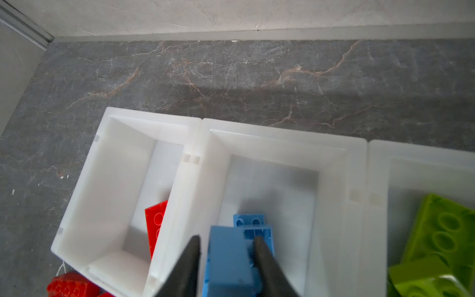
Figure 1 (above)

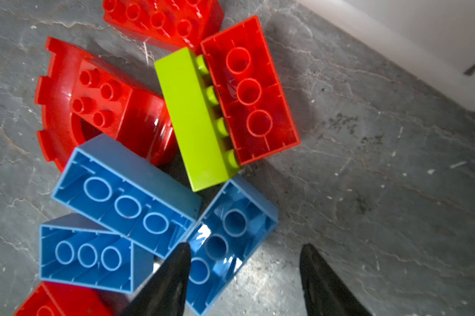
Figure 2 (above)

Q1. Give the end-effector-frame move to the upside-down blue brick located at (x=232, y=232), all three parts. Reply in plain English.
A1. To get to the upside-down blue brick located at (x=232, y=232): 6mm to the left, 2mm up and 9mm forward.

